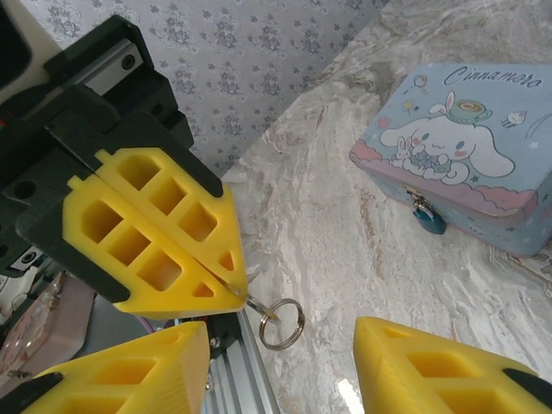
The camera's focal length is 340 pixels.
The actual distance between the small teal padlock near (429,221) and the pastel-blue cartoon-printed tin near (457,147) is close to 7.3 centimetres.
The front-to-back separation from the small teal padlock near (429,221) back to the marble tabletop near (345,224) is 9.8 centimetres.
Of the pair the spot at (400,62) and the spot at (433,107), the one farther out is the spot at (400,62).
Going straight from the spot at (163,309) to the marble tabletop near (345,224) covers 32.7 centimetres.
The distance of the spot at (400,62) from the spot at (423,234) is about 29.6 centimetres.
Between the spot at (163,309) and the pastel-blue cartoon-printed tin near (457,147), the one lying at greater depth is the pastel-blue cartoon-printed tin near (457,147).
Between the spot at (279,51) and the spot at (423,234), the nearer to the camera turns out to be the spot at (423,234).
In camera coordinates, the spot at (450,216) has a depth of 29.2 centimetres.
